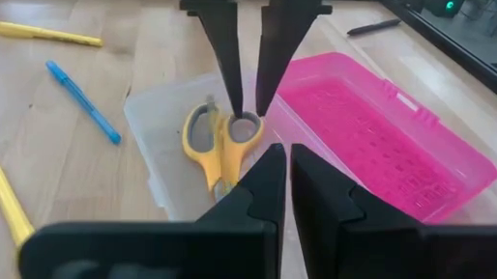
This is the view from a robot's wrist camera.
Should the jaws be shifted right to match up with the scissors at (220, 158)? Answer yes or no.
no

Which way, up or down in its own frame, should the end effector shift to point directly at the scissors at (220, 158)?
down

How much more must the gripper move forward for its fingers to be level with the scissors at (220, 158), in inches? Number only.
5

